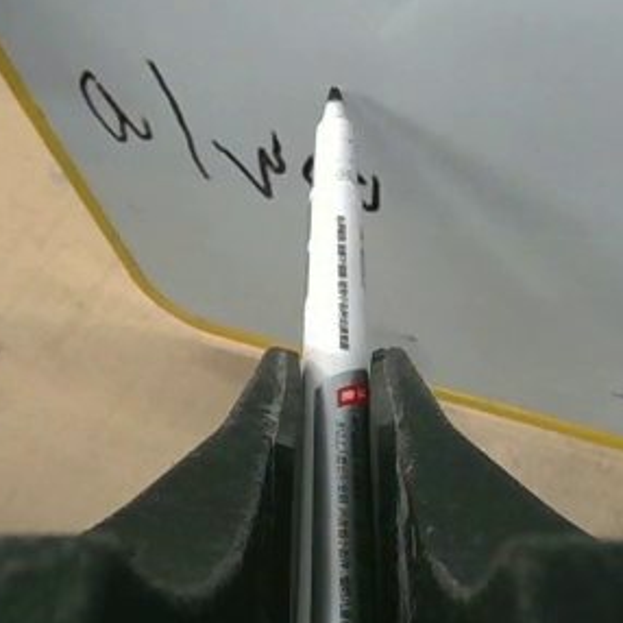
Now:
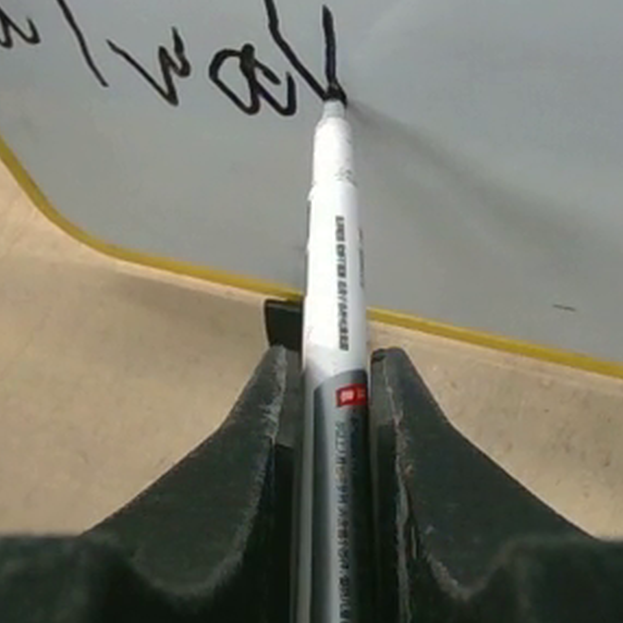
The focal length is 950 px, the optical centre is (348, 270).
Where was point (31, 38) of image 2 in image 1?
[145, 135]
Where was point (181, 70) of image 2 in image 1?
[277, 168]
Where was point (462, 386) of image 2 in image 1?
[524, 465]
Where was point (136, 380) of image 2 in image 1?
hidden
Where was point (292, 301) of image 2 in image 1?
hidden
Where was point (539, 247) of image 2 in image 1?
[599, 339]
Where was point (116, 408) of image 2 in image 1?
hidden
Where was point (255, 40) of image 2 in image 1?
hidden
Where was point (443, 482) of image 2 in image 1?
on the gripper
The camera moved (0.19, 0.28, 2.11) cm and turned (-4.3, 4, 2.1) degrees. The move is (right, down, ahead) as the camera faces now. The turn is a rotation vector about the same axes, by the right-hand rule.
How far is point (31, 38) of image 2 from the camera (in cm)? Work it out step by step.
Match in image 1: (145, 135)
Lens distortion: small
With the camera's turn undone = (145, 135) rotated by (4.3, -4, -2.1) degrees = (65, 67)
Parallax in x = 65 - 31 = 34 px
Pixels from centre = 65 - 348 = -283 px
Depth = (focal length * move right - pixels from centre * move ahead) / parallax = (950 * 0.19 - (-283) * 2.11) / 34 = (180.5 - (-597.13)) / 34 = 777.63 / 34 = 22.9 cm
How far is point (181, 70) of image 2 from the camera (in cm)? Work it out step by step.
Match in image 1: (277, 168)
Lens distortion: small
With the camera's turn undone = (277, 168) rotated by (4.3, -4, -2.1) degrees = (204, 98)
Parallax in y = 98 - 70 = 28 px
Pixels from centre = 98 - 270 = -172 px
Depth = (focal length * move down - pixels from centre * move ahead) / parallax = (950 * 0.28 - (-172) * 2.11) / 28 = (266 - (-362.92)) / 28 = 628.92 / 28 = 22.5 cm
